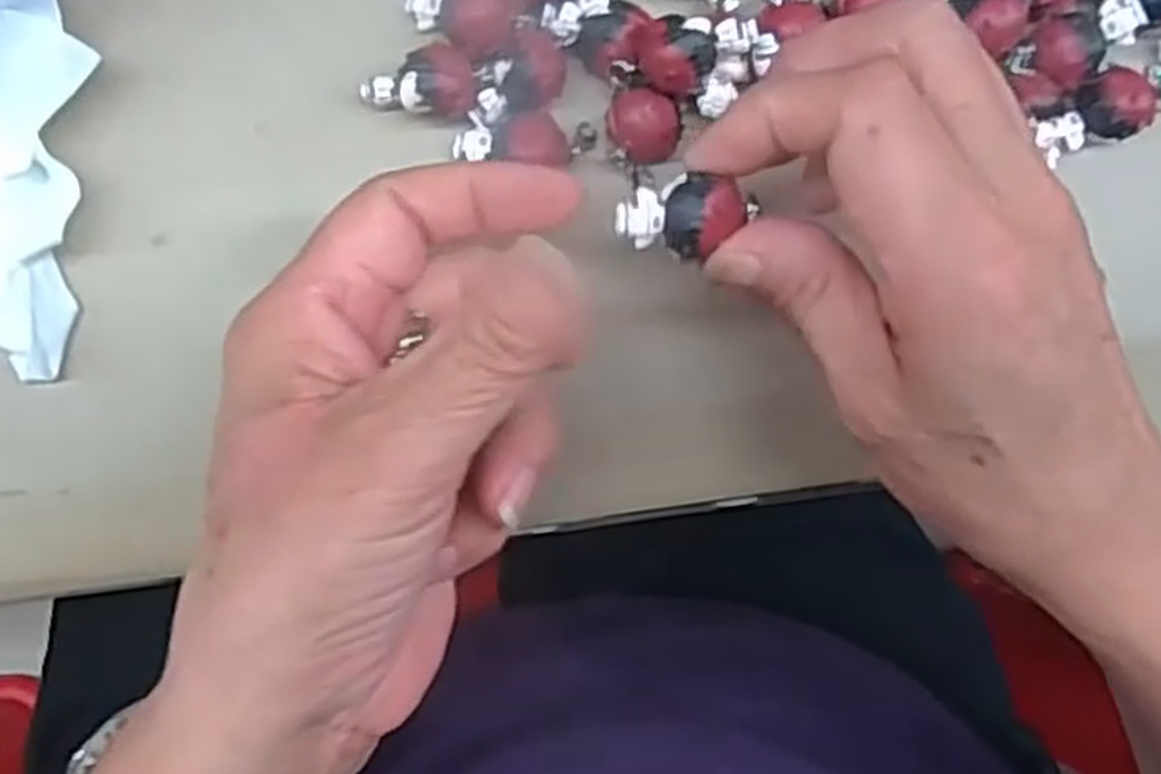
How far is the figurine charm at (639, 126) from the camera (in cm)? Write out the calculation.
Edge pixels: (644, 86), (644, 166)
Physical span ~ 2.1 cm
Span in the image = 166 - 86 = 80 px
Focal length ~ 1070 px
Depth = focal length * physical span / span in the image = 1070 * 2.1 / 80 = 28.1 cm
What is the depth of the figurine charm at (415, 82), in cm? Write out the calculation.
Edge pixels: (364, 85), (480, 85)
Physical span ~ 3.0 cm
Span in the image = 480 - 364 = 116 px
Depth = focal length * physical span / span in the image = 1070 * 3.0 / 116 = 27.7 cm
